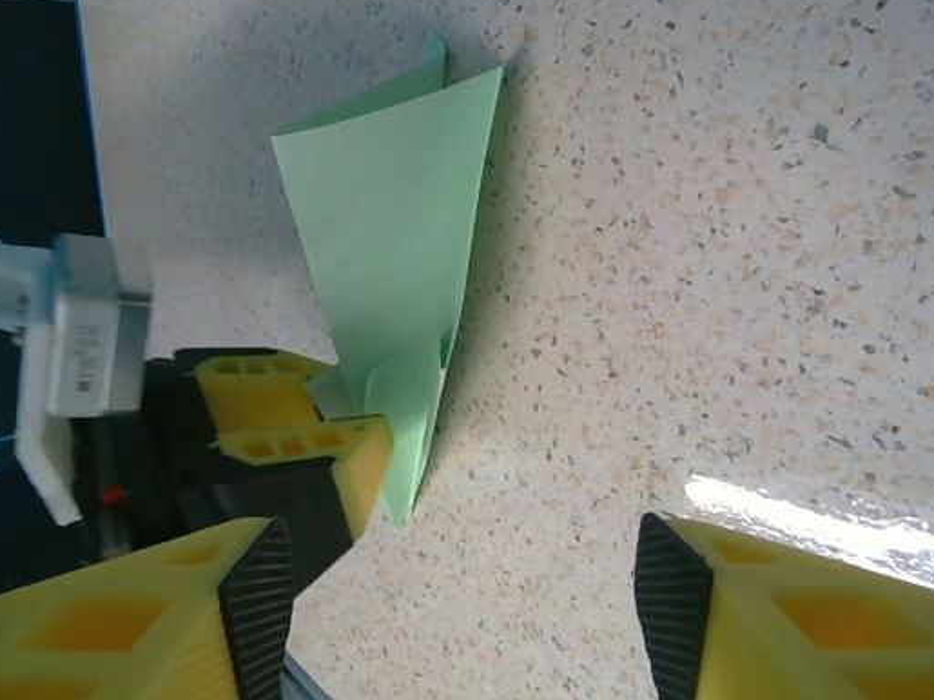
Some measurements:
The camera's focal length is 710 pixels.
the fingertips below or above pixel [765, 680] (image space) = above
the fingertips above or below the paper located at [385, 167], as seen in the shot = below
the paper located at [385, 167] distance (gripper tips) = 17 centimeters
